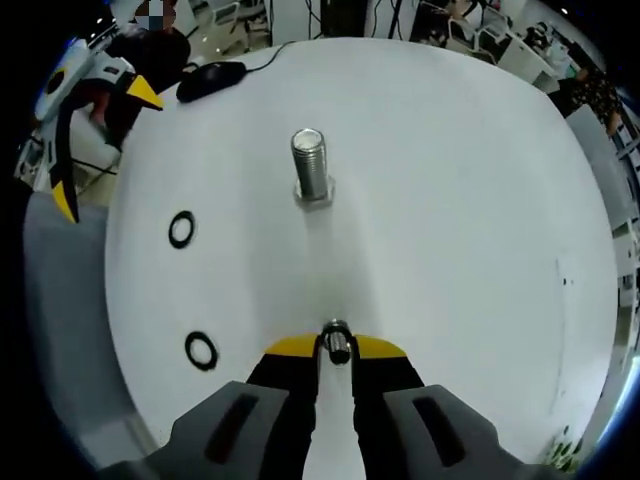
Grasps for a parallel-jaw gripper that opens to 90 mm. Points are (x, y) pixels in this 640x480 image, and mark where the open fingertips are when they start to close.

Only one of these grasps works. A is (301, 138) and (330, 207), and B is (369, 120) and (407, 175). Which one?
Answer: A

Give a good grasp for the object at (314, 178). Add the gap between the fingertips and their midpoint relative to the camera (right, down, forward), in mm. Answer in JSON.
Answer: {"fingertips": [[283, 187], [342, 162]], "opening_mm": 42, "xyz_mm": [-9, -45, 130]}

